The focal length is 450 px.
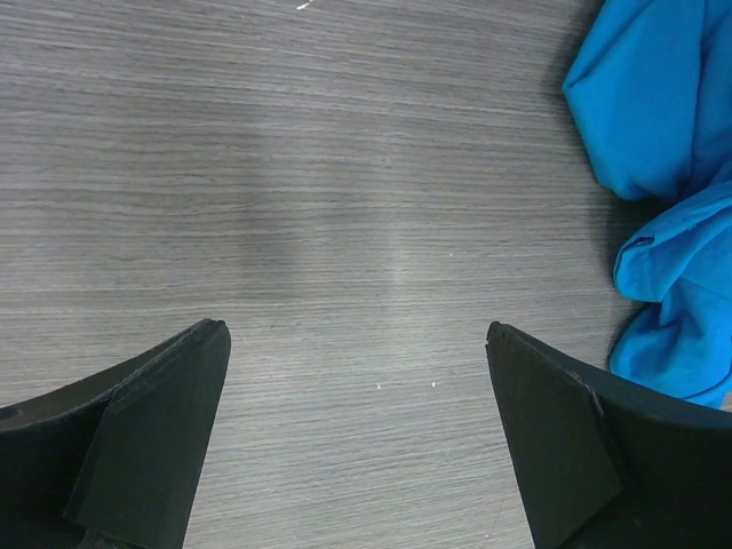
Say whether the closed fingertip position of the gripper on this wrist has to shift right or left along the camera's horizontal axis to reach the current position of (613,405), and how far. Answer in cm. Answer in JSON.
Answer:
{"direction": "right", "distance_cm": 4.7}

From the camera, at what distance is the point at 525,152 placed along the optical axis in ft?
0.840

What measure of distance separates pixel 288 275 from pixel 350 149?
71 mm

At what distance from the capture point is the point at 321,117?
220mm

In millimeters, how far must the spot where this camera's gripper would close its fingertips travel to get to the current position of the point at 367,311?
97

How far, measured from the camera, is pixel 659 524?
0.221 feet

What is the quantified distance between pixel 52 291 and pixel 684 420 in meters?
0.232

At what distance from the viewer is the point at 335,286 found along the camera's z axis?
0.239 m

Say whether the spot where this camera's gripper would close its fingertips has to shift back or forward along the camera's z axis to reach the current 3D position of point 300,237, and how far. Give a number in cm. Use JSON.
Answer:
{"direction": "forward", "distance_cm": 7.9}

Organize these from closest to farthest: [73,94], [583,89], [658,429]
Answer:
[658,429], [73,94], [583,89]

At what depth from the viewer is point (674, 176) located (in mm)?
260

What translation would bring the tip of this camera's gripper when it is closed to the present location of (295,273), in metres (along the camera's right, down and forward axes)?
(-0.033, -0.020, 0.082)

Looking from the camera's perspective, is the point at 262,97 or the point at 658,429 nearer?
the point at 658,429

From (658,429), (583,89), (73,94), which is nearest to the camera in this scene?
(658,429)

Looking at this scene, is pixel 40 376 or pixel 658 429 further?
pixel 40 376

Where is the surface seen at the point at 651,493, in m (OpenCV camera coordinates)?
(0.042, 0.032, 0.066)

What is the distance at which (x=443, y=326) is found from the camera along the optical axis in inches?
10.32

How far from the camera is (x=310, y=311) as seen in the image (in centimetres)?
23.7

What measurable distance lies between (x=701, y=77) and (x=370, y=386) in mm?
245

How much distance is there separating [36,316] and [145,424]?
5.90 inches

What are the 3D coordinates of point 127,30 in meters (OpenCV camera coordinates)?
(-0.102, -0.105, 0.190)

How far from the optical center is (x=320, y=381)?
246 mm

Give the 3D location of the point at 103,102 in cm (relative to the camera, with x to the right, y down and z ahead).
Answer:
(-11.4, -7.6, 19.2)

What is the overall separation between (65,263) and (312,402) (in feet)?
0.452

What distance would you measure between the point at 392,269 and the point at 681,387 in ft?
0.644

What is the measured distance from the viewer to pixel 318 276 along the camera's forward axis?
0.770 feet

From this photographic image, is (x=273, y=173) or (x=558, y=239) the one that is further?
(x=558, y=239)
